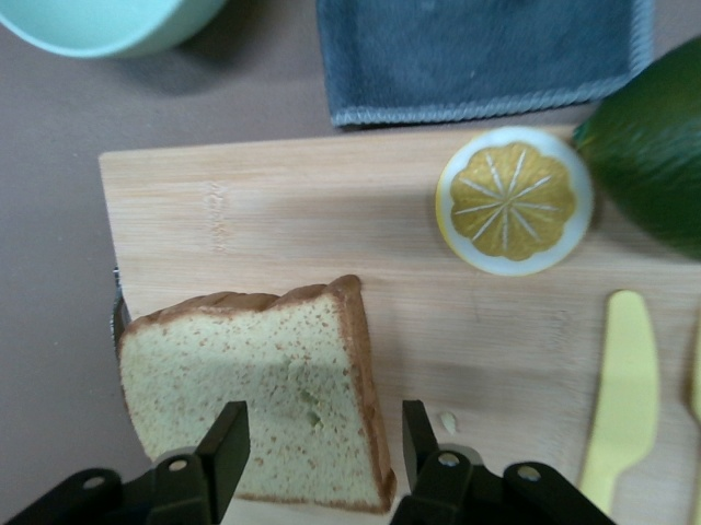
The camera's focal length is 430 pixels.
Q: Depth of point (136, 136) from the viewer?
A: I'd estimate 225mm.
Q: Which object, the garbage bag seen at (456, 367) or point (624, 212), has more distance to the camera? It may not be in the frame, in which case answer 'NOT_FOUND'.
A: NOT_FOUND
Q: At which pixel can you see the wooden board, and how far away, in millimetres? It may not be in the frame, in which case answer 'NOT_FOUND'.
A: (329, 218), 193mm
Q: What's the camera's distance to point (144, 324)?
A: It's roughly 219mm from the lens.
